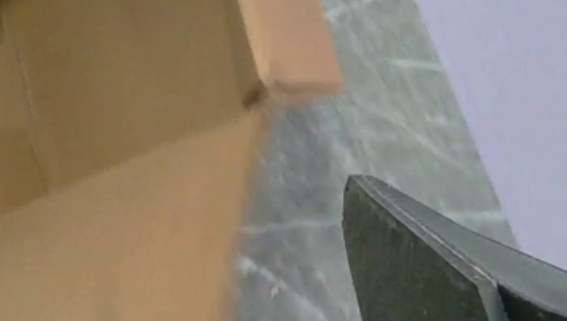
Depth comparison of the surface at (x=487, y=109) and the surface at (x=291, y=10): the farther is the surface at (x=487, y=109).
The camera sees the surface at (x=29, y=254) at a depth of 36 centimetres.
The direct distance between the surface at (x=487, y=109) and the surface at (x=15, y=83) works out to 43 centimetres.
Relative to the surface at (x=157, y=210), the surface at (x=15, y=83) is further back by 19 centimetres.
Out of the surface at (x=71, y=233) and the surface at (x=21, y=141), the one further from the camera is the surface at (x=21, y=141).
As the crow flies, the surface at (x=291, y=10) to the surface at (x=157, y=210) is 11 centimetres.
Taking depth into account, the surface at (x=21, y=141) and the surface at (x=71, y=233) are 16 centimetres apart.
